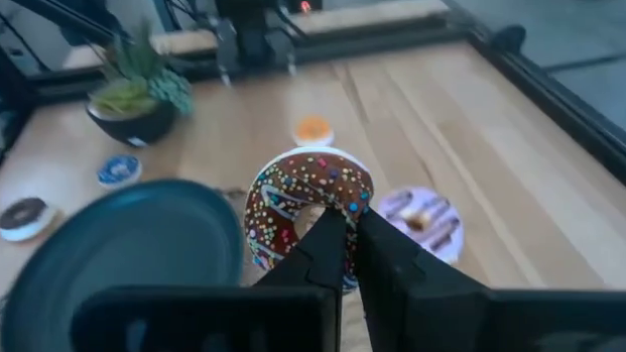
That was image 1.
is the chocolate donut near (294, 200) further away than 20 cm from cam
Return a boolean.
False
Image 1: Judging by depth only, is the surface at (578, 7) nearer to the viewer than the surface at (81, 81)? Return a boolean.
False
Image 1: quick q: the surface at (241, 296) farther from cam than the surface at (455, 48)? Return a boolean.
False
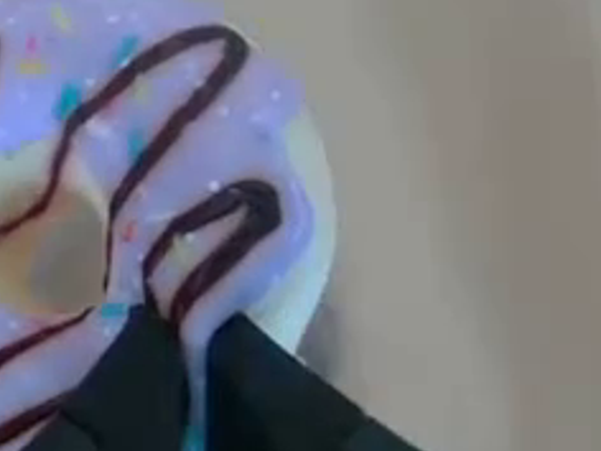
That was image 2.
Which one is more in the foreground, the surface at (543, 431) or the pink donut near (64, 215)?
pink donut near (64, 215)
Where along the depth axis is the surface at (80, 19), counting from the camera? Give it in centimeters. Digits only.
11.7
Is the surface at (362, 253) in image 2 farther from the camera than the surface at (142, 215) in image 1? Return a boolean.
False
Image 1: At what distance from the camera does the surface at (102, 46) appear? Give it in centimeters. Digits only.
44.5
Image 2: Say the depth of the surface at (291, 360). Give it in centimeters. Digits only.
9.3
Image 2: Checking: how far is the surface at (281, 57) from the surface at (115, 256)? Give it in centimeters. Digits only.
11.2
